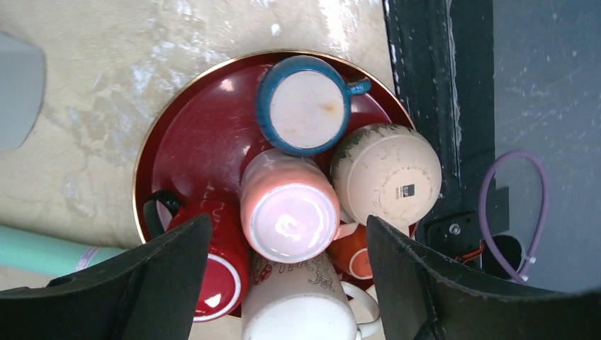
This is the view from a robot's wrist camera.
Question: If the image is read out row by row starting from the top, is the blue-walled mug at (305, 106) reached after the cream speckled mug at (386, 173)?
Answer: no

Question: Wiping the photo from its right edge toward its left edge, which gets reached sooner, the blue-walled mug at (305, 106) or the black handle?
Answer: the blue-walled mug

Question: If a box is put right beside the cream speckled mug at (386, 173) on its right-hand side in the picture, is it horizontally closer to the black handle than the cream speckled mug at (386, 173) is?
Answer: no

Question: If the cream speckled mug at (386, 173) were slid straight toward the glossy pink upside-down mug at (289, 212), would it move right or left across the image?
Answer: left

